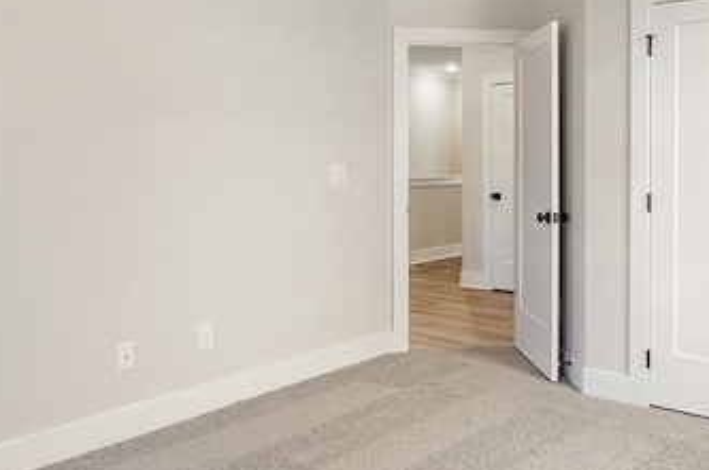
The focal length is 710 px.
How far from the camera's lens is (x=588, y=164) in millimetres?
3855

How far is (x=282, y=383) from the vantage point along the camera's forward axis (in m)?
3.93

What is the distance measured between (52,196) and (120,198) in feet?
1.07

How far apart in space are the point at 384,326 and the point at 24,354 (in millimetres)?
2393

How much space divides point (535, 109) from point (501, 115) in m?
2.69

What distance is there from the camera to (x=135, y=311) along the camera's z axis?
3.17 meters

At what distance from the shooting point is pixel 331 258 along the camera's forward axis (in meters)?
4.24

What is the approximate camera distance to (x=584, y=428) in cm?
347

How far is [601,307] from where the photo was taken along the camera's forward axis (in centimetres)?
392

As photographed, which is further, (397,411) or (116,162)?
(397,411)

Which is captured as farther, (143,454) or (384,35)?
(384,35)

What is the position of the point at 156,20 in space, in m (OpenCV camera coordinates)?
(-0.91, -0.98, 3.10)

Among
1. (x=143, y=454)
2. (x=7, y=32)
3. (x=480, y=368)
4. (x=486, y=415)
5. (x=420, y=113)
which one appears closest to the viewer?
(x=7, y=32)

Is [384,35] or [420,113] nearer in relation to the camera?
[384,35]

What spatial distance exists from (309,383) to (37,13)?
93.8 inches

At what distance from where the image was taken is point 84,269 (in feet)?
9.62

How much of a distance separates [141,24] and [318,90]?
4.10 ft

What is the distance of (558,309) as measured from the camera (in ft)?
13.7

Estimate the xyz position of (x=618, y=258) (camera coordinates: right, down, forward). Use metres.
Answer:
(1.35, 0.10, 3.83)

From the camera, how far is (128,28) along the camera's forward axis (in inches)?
118

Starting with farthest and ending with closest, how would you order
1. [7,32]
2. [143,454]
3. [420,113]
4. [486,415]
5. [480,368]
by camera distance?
1. [420,113]
2. [480,368]
3. [486,415]
4. [143,454]
5. [7,32]

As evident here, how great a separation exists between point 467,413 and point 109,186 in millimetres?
2006

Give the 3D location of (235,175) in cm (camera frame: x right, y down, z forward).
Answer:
(-61, -31, 358)
